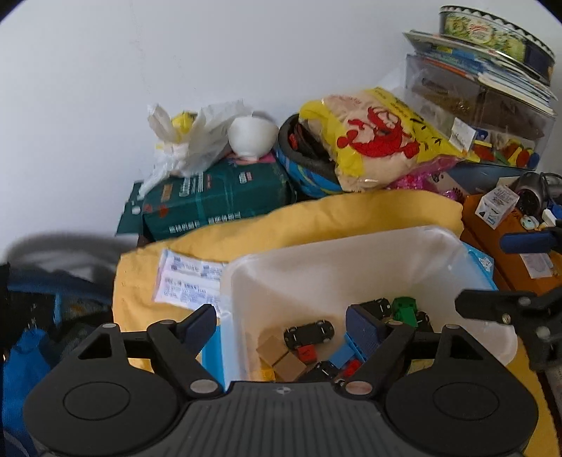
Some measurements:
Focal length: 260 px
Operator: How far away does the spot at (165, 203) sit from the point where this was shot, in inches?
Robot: It's roughly 16.6 in from the lens.
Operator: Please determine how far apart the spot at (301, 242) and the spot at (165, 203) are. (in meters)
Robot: The distance is about 0.246 m.
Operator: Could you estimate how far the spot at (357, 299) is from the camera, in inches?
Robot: About 13.4 in from the camera.
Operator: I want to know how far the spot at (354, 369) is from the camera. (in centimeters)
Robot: That's 28.9 cm.
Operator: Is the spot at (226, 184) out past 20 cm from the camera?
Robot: Yep.
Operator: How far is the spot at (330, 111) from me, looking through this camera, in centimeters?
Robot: I'd estimate 40.4 cm.
